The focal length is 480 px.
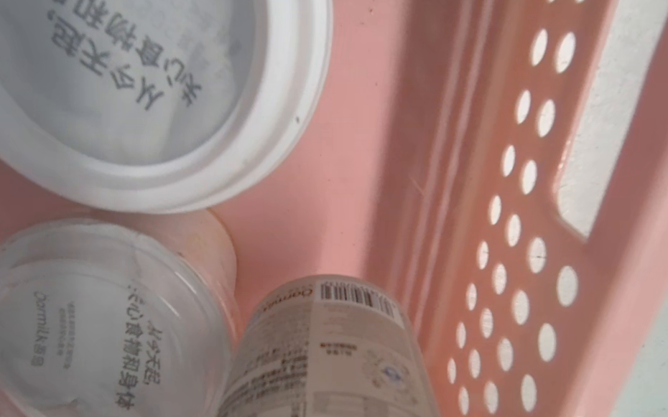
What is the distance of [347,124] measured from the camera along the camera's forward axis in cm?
16.8

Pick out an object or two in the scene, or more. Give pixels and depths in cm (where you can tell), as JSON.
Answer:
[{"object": "clear-lidded cup", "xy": [87, 352]}, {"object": "perforated basket wall", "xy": [506, 158], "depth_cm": 15.0}]

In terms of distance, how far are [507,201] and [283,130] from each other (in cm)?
7.8

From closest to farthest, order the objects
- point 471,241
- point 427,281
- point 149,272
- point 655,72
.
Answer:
point 655,72
point 149,272
point 471,241
point 427,281

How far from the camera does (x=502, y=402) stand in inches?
5.45

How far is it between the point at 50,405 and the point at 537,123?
0.490 ft

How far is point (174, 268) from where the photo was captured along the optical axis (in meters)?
0.12

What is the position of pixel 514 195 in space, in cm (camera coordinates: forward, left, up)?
(14.1, -5.0, 0.3)

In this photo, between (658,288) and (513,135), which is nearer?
(658,288)

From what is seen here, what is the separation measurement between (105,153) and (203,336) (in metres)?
0.05

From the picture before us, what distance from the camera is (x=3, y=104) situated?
3.53 inches

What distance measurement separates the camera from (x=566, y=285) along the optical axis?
115 millimetres

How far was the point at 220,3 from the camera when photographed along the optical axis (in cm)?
8.9

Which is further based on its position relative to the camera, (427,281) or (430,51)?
(427,281)

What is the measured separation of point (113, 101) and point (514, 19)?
11.6 cm

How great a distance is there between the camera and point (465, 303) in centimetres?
16.9

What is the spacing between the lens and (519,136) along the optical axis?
5.62 inches

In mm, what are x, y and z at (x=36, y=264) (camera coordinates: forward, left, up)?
(115, 75, -14)
